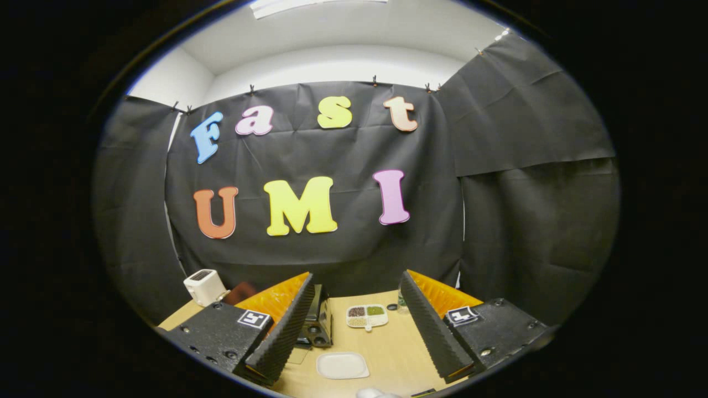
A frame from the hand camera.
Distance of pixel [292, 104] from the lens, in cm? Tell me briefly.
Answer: Estimated at 78.6 cm.
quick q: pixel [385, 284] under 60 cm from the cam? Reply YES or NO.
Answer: NO
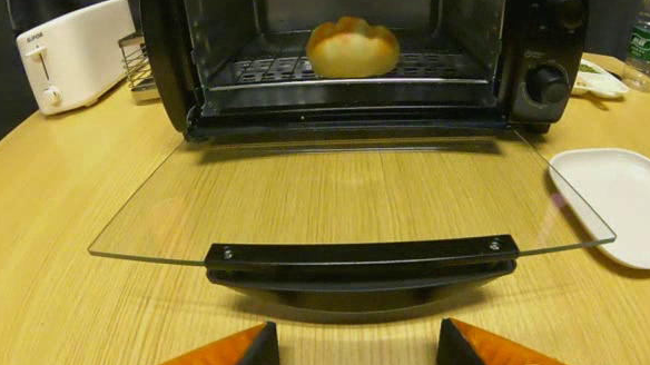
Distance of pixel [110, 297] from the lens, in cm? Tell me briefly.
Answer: Estimated at 17.3 cm.
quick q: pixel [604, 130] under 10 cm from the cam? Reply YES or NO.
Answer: NO
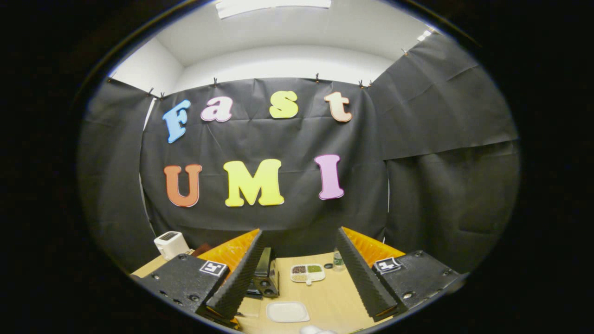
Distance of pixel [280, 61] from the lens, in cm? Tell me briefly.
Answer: Estimated at 91.0 cm.
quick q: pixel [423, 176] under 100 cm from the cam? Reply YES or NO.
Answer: YES
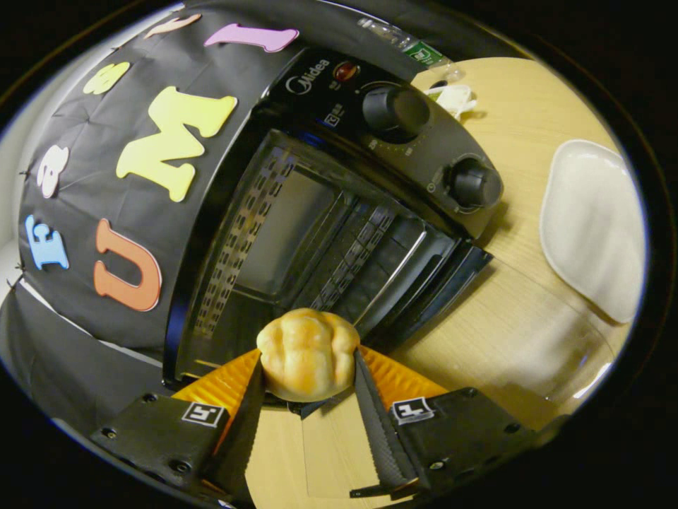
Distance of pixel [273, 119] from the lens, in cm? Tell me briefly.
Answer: Estimated at 8.9 cm.
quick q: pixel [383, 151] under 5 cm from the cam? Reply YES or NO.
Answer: NO
